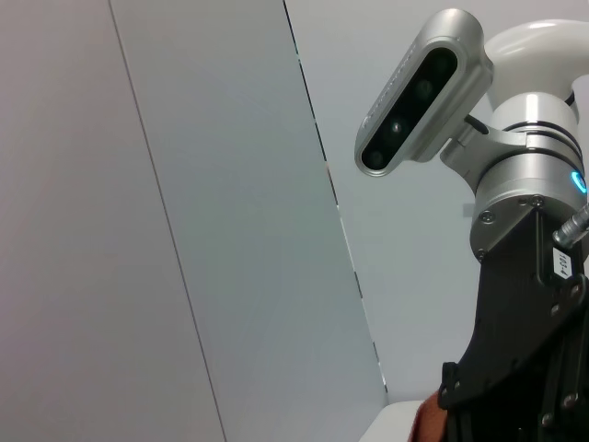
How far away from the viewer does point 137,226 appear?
0.509 meters

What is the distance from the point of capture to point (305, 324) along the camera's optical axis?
2.376 feet

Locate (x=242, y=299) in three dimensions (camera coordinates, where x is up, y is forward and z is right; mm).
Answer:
(-84, 621, -51)

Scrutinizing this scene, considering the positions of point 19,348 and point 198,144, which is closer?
point 19,348

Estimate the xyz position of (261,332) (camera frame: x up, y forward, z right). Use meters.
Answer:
(-0.124, 0.638, -0.030)

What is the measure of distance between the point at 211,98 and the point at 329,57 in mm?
273

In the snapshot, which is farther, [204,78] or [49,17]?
[204,78]

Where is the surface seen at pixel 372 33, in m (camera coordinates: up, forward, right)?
(0.277, 0.822, 0.122)

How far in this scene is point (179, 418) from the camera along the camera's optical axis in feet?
1.648

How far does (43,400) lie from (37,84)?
242 mm

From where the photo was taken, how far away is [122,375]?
459 millimetres

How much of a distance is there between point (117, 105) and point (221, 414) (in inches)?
12.28

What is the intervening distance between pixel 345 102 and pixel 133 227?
1.507 feet

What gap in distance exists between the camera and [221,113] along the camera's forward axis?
66.5cm

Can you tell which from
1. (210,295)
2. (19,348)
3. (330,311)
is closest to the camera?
(19,348)

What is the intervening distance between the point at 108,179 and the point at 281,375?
308 mm

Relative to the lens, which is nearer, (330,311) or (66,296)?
(66,296)

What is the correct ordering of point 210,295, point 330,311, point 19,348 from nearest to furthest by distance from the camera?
point 19,348 → point 210,295 → point 330,311

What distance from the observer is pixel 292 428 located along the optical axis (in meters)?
0.649

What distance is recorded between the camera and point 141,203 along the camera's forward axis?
519 mm

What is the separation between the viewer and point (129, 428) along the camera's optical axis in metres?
0.453

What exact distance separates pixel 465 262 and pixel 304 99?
344mm

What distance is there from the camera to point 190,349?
532mm
